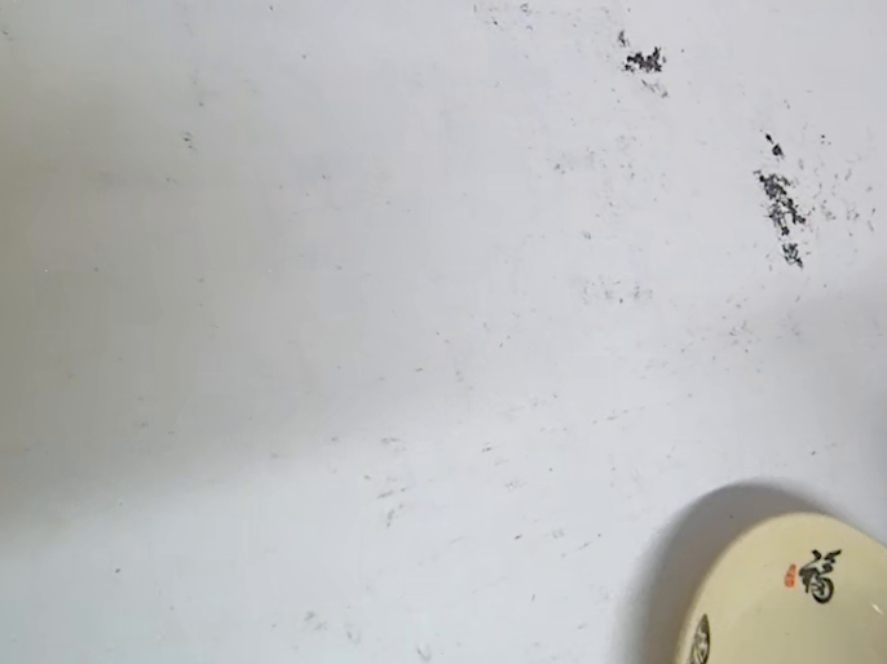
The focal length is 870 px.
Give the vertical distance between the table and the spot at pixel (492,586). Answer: 0.0 inches
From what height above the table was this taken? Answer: 9.5 inches
